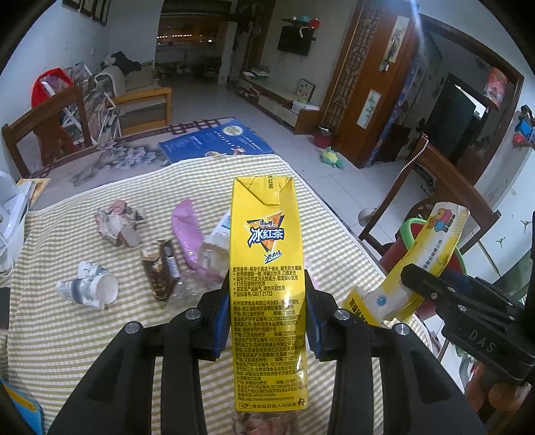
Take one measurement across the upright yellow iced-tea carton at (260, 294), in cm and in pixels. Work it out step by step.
Real size ≈ 3.7 cm
Edges: (229, 295), (305, 294)
Apparent size = sqrt((305 - 229)^2 + (295 - 294)^2) = 76 px
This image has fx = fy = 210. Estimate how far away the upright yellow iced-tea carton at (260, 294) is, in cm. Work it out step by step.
Depth = focal length * real size / apparent size = 210 * 3.7 / 76 = 10.2 cm
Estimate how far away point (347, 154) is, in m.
2.276
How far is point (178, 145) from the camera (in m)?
0.453
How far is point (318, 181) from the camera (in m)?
1.835
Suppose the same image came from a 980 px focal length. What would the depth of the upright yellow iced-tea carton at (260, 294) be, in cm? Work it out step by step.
Depth = focal length * real size / apparent size = 980 * 3.7 / 76 = 47.7 cm
